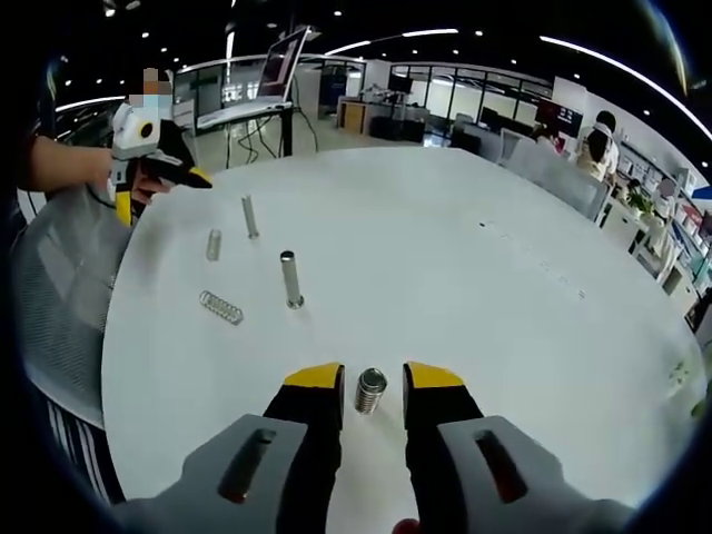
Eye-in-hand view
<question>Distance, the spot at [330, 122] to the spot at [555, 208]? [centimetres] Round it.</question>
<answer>543</answer>
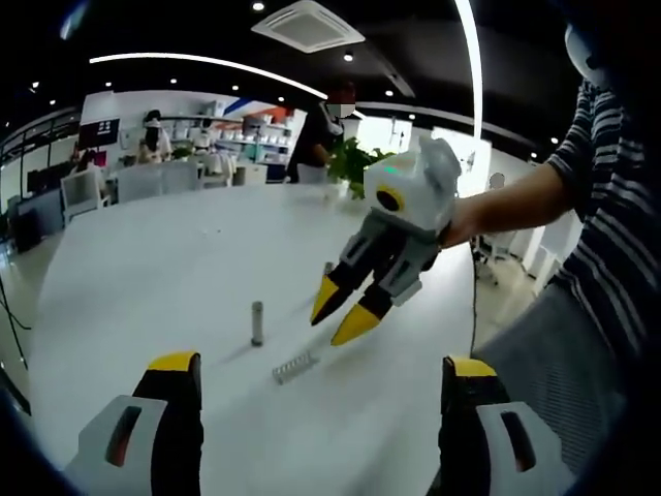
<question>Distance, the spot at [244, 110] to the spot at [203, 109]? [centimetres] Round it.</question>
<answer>101</answer>
